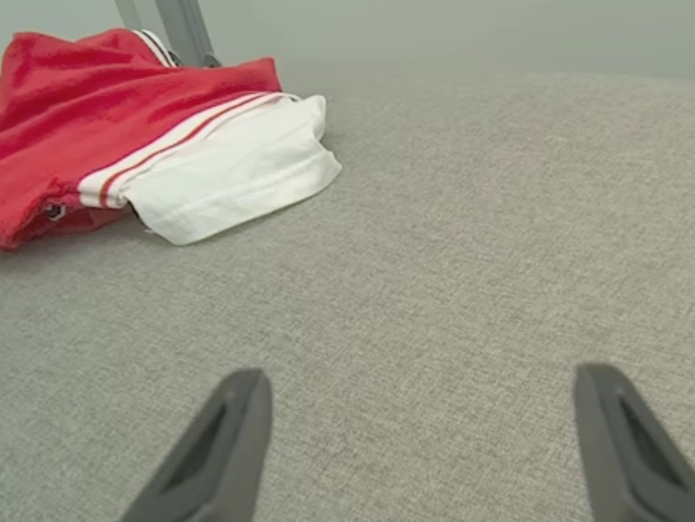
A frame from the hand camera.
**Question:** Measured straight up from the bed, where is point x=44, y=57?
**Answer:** 0.068 m

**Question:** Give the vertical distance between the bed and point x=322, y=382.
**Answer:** 0.000 m

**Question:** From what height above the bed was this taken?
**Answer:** 0.182 m

